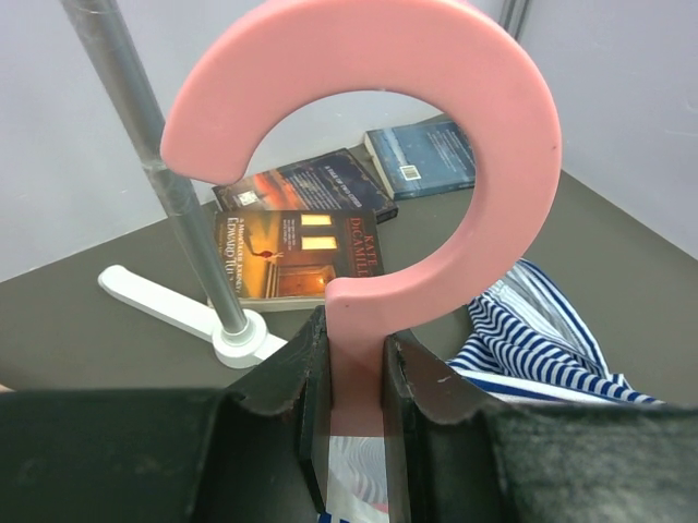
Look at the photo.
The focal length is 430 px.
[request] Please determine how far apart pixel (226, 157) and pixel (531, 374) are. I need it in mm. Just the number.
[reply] 385
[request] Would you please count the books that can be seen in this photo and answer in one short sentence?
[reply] There are three books in view.
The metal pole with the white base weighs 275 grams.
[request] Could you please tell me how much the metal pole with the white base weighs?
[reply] 275 grams
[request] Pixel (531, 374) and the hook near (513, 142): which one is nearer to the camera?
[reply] hook near (513, 142)
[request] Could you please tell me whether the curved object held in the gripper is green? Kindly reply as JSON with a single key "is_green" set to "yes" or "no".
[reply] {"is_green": "no"}
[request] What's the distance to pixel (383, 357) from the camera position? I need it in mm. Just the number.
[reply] 116
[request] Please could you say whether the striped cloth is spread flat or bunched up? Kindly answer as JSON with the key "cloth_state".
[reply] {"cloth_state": "bunched up"}
